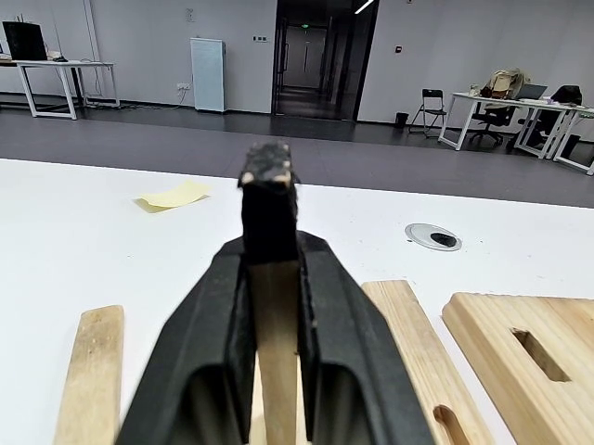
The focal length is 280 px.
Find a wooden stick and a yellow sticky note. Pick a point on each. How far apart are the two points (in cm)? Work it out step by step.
Wooden stick: at (89, 408), depth: about 12.2 cm
Yellow sticky note: at (163, 201), depth: about 31.7 cm
Offset across the image: about 12.3 cm
Depth offset = 31.7 - 12.2 = 19.5 cm
Straight-line distance = sqrt(offset across the image^2 + depth offset^2) = sqrt(12.3^2 + 19.5^2) = 23.1 cm
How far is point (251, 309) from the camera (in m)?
0.075
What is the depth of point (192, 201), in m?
0.326
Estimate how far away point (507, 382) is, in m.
0.146
